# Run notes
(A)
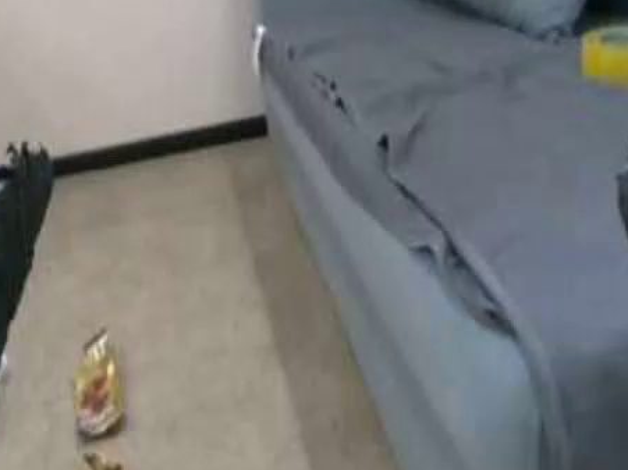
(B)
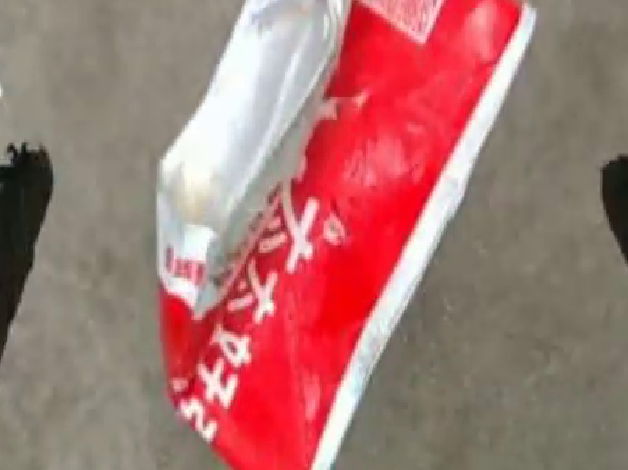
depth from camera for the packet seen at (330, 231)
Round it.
Roughly 0.2 m.

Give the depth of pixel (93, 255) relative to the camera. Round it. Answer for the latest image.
Somewhere near 0.3 m.

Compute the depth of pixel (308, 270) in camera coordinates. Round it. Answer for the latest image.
It's roughly 0.2 m from the lens.

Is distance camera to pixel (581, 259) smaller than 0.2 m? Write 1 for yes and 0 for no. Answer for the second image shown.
0

